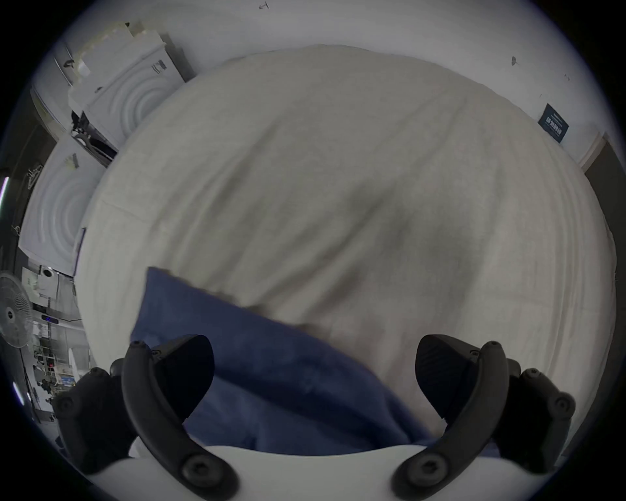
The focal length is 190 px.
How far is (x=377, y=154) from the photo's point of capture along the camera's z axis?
166mm

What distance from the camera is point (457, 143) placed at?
16.0cm

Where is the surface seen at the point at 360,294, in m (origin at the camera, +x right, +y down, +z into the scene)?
(0.034, 0.032, 0.128)

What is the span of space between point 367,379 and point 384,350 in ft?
0.078

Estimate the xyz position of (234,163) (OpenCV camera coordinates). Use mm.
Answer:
(-93, -104, 193)

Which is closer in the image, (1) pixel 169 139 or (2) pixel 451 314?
(2) pixel 451 314

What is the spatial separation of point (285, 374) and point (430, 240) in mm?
152

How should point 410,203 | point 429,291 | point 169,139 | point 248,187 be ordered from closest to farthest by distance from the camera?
1. point 429,291
2. point 410,203
3. point 248,187
4. point 169,139

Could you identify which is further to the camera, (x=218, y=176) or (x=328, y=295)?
(x=218, y=176)

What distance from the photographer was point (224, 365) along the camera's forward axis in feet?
0.388

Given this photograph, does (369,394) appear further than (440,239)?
No

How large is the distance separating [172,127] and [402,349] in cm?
58.0

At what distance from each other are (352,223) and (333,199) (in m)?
0.029

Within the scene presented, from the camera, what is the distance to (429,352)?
0.069 metres

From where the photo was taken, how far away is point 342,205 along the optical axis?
0.153 meters

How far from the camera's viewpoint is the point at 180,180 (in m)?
0.207

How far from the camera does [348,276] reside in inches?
5.26

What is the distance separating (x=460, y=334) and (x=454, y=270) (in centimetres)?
5.2

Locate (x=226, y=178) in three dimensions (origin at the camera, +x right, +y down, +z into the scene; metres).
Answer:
(-0.098, -0.083, 0.187)

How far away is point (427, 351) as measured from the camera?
0.232 feet

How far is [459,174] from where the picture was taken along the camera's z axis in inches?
5.77

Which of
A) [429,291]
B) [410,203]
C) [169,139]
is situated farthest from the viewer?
[169,139]

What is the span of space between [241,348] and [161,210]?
8.44 inches
